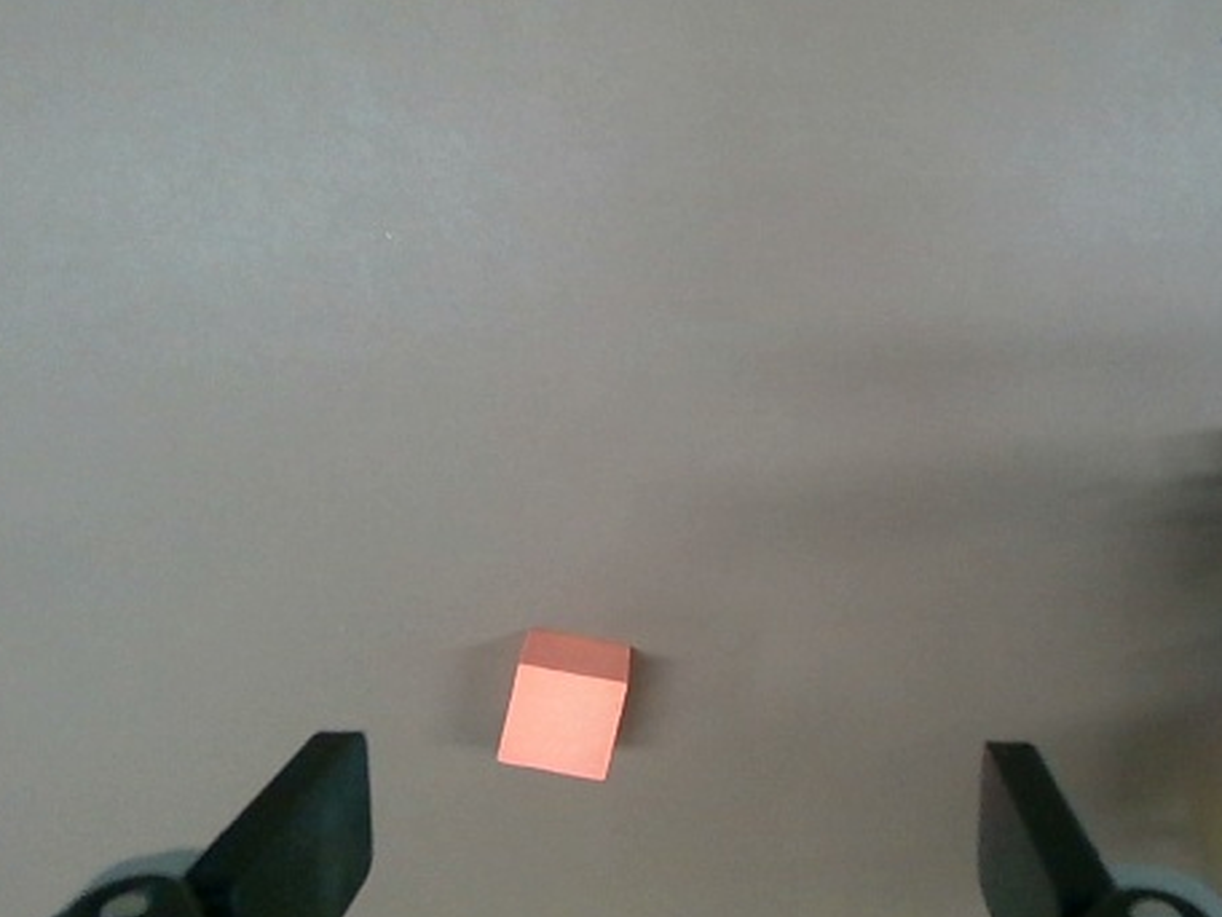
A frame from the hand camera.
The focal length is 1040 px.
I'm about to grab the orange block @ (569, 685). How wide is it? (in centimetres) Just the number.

6.0

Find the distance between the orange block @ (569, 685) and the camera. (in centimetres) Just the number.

58.2

